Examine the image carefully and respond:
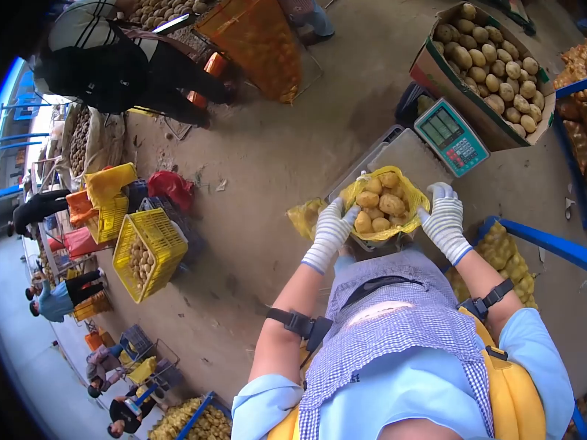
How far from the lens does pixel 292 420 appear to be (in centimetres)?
16.6

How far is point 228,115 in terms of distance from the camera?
4.240ft

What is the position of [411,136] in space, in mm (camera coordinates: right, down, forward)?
(361, -265, 598)

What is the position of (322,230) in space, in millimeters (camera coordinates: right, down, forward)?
(56, 19, 427)

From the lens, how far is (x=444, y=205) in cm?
35.1

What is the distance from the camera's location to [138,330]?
6.567ft

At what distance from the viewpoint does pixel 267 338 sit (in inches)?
12.93

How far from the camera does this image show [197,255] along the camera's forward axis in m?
1.501

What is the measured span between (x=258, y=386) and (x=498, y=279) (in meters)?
0.437

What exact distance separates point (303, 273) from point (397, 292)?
0.624 feet

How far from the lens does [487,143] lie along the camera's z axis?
0.483 meters

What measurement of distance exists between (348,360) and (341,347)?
29 mm

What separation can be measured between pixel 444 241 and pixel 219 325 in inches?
69.66

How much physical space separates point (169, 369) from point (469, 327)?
2.865m

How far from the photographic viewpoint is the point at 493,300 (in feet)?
0.816

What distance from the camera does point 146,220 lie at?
3.586ft

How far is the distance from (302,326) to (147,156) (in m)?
1.912

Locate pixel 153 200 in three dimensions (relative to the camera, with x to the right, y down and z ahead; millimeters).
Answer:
(-985, -137, 1351)
